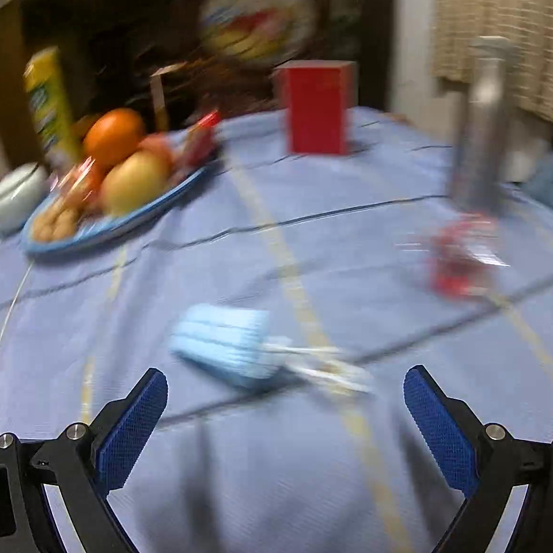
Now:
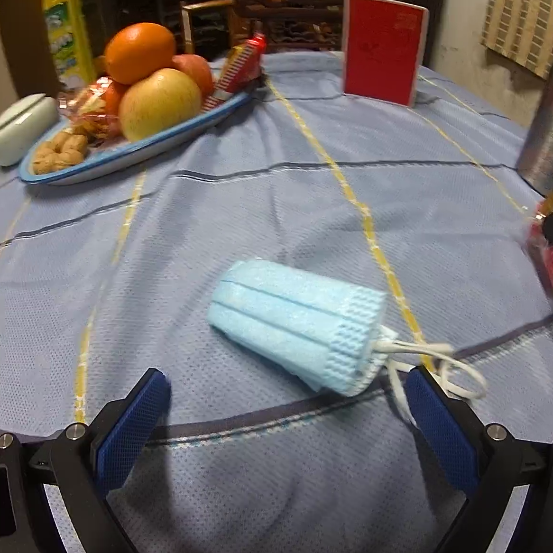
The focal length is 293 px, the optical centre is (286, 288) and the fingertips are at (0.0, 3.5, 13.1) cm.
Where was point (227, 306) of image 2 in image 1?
[182, 335]
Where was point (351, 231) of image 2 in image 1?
[280, 278]
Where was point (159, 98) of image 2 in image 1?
[133, 181]
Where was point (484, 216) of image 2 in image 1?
[395, 248]
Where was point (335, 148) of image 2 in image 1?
[272, 211]
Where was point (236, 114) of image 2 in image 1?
[195, 188]
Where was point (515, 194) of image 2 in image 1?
[433, 222]
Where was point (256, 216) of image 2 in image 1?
[209, 273]
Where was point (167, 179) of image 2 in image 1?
[144, 248]
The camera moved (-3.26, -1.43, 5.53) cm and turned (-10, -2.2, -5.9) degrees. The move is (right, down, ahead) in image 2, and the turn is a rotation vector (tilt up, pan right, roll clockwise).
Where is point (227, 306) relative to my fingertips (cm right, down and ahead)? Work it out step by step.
Match in image 1: (182, 335)
Lens distortion: too large to triangulate
Depth ≈ 11.6 cm
Right of the camera = (x − centre x) × depth / focal length = (227 − 286) × 11.6 / 293 = -2.3 cm
Down from the camera = (y − centre y) × depth / focal length = (306 − 288) × 11.6 / 293 = 0.7 cm
Offset = (right, down, depth) − fingertips = (-2.3, 0.7, 11.6) − (0.0, 3.5, 13.1) = (-2.3, -2.8, -1.5) cm
Between the fingers? no
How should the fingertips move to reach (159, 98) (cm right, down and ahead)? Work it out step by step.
Match in image 1: (133, 181)
Lens distortion: too large to triangulate
Depth ≈ 19.2 cm
Right of the camera ≈ -10.8 cm
Down from the camera ≈ -16.0 cm
Offset = (right, down, depth) − fingertips = (-10.8, -16.0, 19.2) − (0.0, 3.5, 13.1) = (-10.8, -19.5, 6.1) cm
Between the fingers? no
